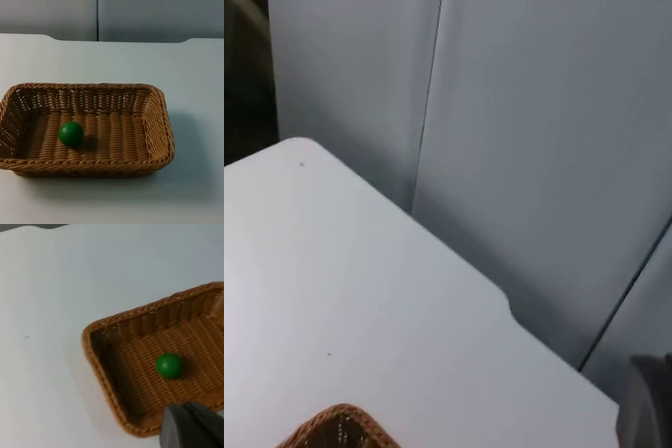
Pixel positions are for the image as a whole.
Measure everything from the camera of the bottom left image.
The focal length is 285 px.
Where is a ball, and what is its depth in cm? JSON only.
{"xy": [169, 365], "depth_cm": 47.2}
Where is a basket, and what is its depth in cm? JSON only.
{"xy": [112, 378], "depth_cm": 49.0}
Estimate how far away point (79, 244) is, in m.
0.627
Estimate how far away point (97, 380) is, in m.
0.498
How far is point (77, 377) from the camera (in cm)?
50.2
